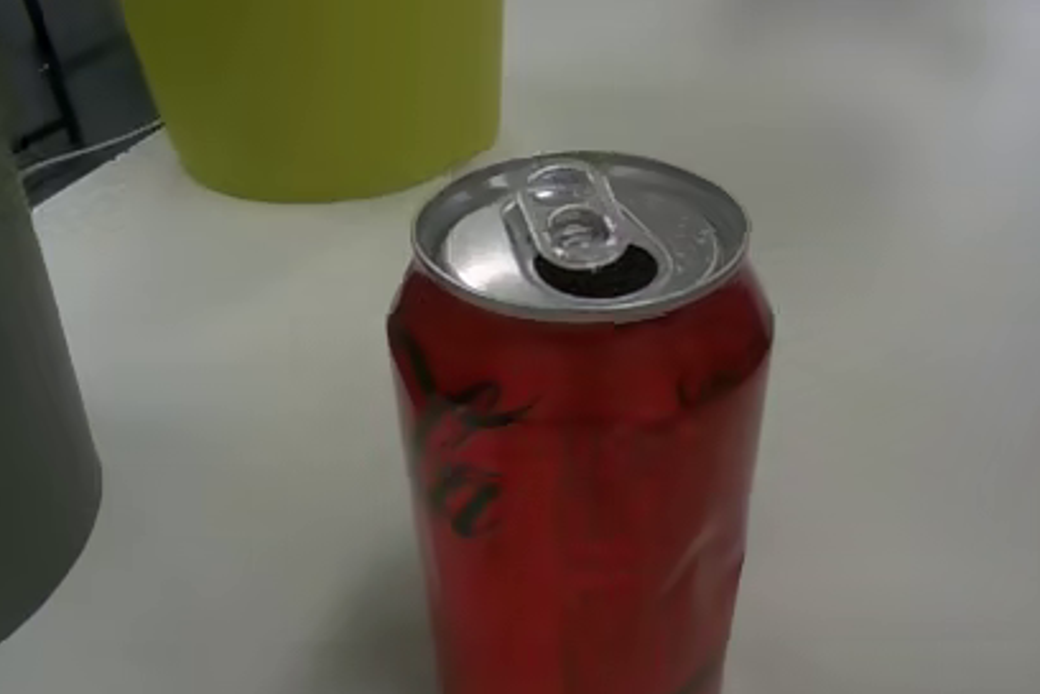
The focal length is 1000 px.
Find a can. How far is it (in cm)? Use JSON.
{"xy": [582, 475], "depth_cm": 16.0}
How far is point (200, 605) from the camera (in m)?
0.271
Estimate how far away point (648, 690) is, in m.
0.202
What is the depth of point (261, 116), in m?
0.421
